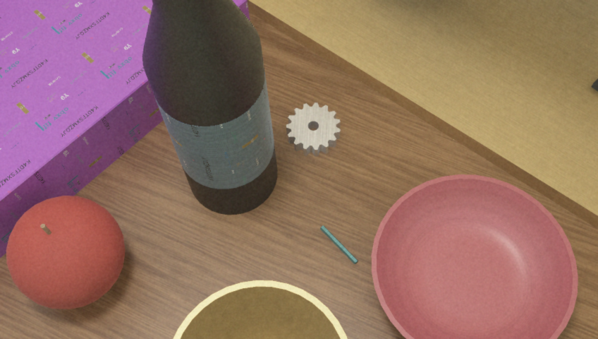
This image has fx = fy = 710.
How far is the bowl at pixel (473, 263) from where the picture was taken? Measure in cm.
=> Approx. 44.4cm.
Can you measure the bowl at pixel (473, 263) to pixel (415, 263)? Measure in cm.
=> Approx. 3.6cm.
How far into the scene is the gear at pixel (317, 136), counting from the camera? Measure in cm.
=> Approx. 48.1cm.
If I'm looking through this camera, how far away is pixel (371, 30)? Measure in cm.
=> Approx. 51.4cm.
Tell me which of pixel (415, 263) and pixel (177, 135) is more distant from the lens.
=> Pixel (415, 263).
